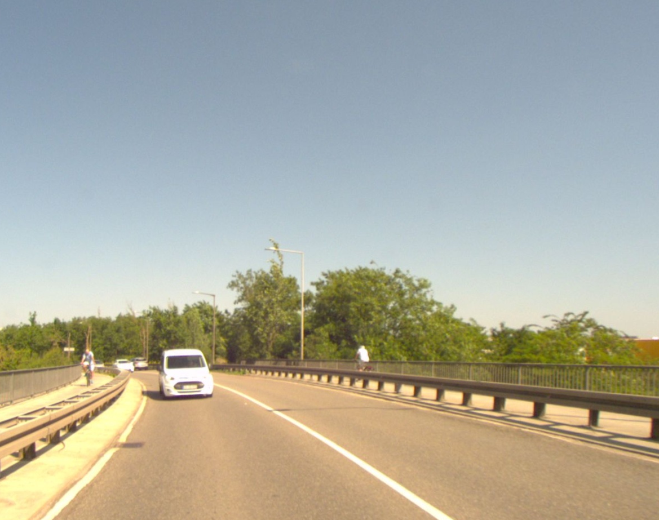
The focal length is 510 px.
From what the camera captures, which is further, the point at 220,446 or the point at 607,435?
the point at 607,435

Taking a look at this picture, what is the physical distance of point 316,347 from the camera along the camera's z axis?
1379 inches

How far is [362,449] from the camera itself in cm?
849

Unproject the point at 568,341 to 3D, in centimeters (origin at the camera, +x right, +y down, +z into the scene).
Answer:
(1768, 640, 4292)

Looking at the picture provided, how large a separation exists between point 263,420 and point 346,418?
2.02m

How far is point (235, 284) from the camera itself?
1864 inches

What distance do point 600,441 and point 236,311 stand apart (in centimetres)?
4187

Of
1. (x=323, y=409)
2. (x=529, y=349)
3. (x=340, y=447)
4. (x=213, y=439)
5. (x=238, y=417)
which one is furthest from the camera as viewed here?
(x=529, y=349)

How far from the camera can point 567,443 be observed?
8.90 m

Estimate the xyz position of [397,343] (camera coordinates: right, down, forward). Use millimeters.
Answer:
(4501, 5784, 36642)

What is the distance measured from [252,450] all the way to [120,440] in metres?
2.92

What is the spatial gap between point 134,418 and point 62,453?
549cm

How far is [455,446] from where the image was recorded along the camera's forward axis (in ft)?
29.0

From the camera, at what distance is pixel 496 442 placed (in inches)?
372

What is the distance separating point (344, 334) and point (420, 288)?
647 centimetres

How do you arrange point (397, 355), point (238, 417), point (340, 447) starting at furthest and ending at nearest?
point (397, 355) → point (238, 417) → point (340, 447)

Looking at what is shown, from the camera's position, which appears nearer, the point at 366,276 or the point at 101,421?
the point at 101,421

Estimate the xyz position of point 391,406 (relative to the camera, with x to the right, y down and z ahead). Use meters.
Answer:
(1.73, 4.14, 14.76)

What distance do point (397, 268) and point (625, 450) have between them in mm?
31737

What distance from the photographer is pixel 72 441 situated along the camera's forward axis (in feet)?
27.5

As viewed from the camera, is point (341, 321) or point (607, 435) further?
point (341, 321)

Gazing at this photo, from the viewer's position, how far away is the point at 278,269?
43.6 metres

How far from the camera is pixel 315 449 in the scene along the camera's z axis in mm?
8322
